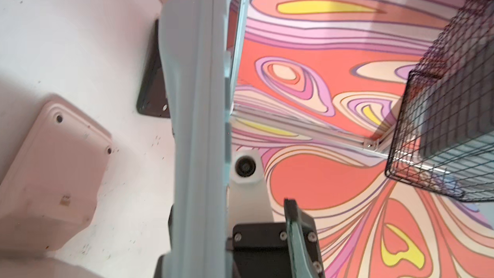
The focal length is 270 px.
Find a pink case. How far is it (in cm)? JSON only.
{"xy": [41, 208], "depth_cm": 26.7}
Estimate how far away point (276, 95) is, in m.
0.702
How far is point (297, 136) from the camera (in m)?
0.809
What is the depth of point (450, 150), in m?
0.209
